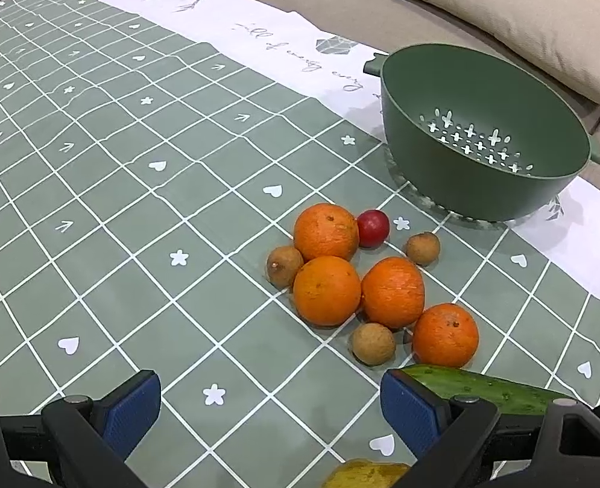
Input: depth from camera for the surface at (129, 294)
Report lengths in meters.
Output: I'd estimate 0.297 meters.
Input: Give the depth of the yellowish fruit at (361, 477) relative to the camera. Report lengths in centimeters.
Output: I'd estimate 19.1 centimeters.
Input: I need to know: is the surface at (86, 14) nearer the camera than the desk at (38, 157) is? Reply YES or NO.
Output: NO
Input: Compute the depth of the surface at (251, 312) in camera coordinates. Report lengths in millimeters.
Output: Around 297 millimeters.
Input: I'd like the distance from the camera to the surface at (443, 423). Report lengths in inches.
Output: It's roughly 4.0 inches from the lens.
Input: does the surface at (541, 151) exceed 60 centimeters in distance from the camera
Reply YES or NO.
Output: NO
